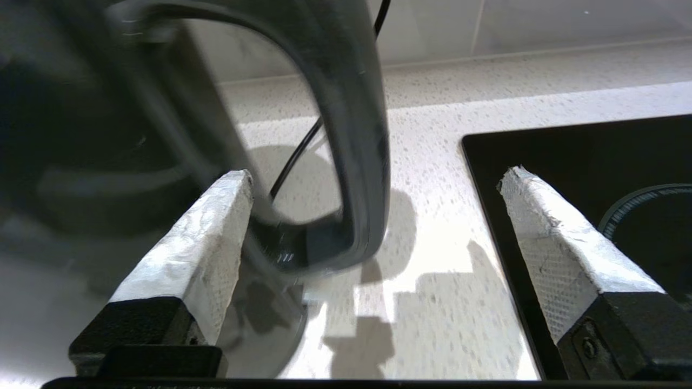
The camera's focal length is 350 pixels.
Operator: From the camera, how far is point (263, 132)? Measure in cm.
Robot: 36.6 cm
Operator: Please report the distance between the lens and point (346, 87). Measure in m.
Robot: 0.093 m
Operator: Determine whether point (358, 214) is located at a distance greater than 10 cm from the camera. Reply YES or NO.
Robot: YES
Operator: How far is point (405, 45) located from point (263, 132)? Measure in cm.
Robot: 16.7 cm
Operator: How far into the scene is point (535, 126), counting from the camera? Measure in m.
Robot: 0.344 m
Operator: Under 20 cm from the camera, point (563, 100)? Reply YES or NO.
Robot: NO
